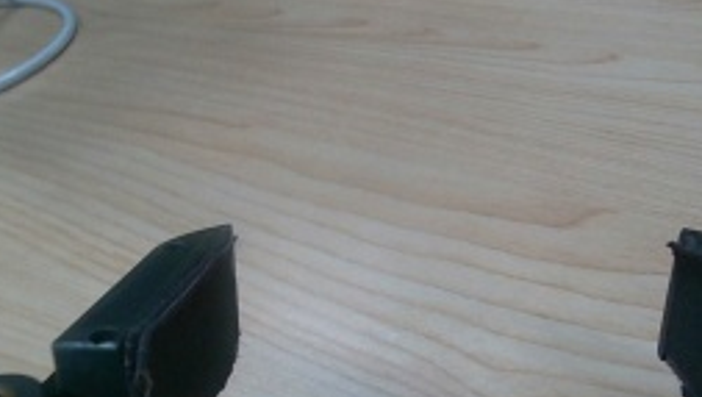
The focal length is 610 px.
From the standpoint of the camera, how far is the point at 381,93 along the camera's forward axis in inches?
9.75

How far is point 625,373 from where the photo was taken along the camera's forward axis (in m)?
0.137

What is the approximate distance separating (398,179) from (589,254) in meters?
0.067

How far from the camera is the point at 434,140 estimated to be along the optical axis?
0.717ft

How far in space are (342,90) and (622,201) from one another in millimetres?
121

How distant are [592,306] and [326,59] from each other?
0.169 metres

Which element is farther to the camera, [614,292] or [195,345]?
[614,292]

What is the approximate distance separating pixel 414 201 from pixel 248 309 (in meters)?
0.063

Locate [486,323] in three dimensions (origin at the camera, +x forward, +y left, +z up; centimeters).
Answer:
(15.3, -3.6, -3.3)

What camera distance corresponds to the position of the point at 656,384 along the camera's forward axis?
134 millimetres

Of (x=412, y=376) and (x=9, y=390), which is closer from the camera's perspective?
(x=9, y=390)

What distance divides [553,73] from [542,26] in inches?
1.72

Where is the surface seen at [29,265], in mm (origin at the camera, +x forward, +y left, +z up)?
(194, 100, -21)

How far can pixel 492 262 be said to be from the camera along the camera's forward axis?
16.9cm

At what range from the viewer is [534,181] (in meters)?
0.194

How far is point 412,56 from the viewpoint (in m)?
0.267

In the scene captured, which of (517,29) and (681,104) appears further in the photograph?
(517,29)

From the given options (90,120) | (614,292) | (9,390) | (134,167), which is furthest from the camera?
(90,120)

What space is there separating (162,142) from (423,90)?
104 mm

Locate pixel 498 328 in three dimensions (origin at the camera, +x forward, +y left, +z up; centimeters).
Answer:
(15.1, -3.8, -3.4)

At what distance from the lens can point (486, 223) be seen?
0.596ft

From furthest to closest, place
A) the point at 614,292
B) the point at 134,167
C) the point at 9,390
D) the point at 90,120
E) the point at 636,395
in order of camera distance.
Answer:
the point at 90,120 > the point at 134,167 > the point at 614,292 > the point at 636,395 > the point at 9,390

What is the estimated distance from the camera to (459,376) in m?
0.143
